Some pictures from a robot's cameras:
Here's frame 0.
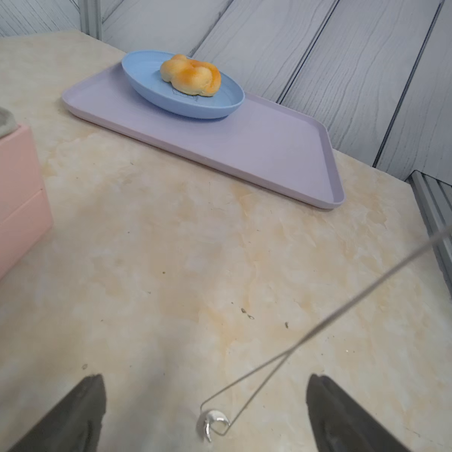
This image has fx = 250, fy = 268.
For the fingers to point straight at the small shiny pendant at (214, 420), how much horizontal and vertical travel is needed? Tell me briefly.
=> Slide 0.9 cm right and 6.4 cm down.
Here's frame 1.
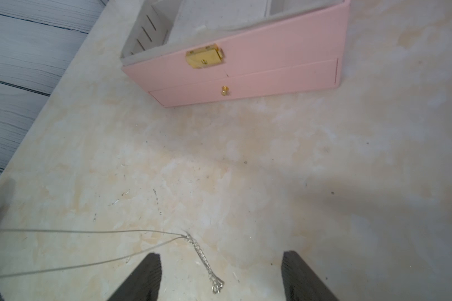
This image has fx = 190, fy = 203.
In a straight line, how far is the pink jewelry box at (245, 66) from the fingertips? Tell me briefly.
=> 14.4 cm in a straight line.
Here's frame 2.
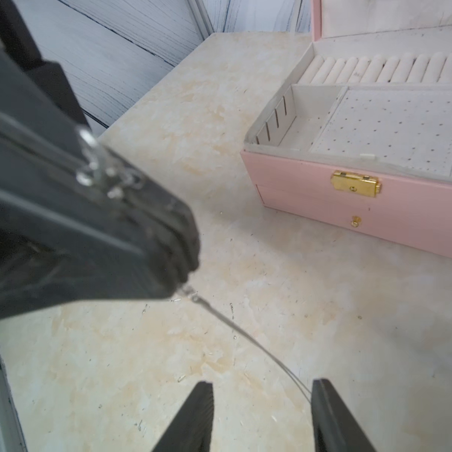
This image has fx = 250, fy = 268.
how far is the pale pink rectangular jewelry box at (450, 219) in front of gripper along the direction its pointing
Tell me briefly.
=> Something like 10.0 cm.
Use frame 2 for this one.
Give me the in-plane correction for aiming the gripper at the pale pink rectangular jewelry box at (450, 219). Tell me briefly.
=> 12.9 cm right and 2.1 cm up, then it's aligned.
